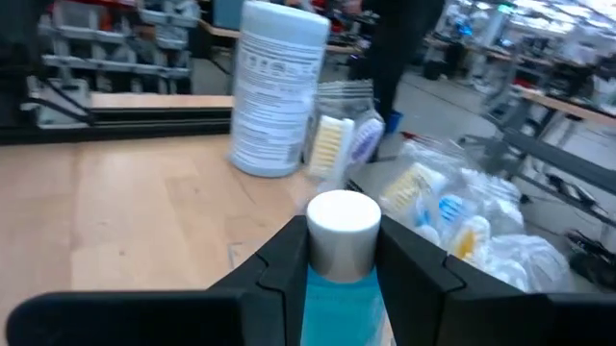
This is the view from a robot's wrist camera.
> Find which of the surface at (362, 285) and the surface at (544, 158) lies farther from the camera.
surface at (544, 158)
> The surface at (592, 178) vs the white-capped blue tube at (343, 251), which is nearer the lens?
white-capped blue tube at (343, 251)
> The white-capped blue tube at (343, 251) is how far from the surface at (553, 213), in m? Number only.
3.06
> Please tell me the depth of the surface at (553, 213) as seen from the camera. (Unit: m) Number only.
2.44
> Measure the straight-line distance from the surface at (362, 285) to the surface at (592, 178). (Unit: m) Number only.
2.53
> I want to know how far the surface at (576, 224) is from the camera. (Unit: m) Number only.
2.36
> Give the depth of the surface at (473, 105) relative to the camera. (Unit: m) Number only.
4.79
